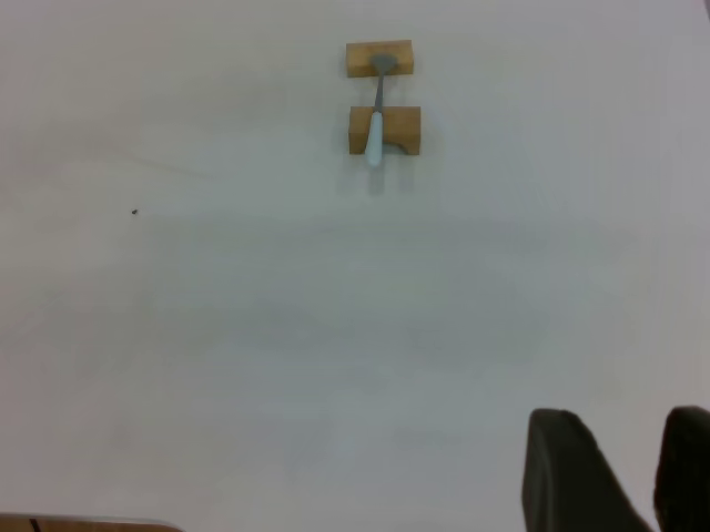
I need to know: is the spoon over 0.3 metres from the camera? -> Yes.
What depth would a depth sensor at the camera report for pixel <569, 211>? -> 0.556 metres.
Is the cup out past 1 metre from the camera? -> Not in this picture.
